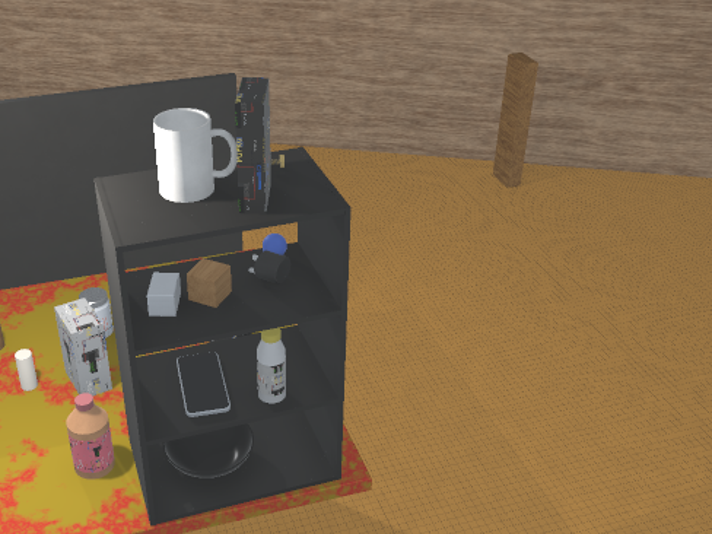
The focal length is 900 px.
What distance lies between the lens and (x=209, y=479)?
1.496 m

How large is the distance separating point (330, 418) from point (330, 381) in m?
0.075

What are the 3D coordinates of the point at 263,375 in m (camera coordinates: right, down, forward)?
(-0.143, 0.168, 1.379)

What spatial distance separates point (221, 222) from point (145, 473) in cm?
43.3

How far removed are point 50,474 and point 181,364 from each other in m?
0.306

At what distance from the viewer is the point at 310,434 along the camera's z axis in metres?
1.598

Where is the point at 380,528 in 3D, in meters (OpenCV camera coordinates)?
(0.067, 0.748, 2.593)

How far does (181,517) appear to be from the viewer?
1.433m

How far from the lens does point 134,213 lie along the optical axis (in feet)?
3.951

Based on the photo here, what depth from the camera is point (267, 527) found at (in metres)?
2.573

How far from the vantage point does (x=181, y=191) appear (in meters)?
1.225

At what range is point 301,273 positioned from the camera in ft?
4.613

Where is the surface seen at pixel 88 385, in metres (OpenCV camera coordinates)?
(-0.502, 0.224, 1.647)

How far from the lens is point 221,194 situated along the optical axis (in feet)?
4.123

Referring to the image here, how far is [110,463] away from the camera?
4.926ft

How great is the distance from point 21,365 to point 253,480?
505mm

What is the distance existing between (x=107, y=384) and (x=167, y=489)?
0.964 feet
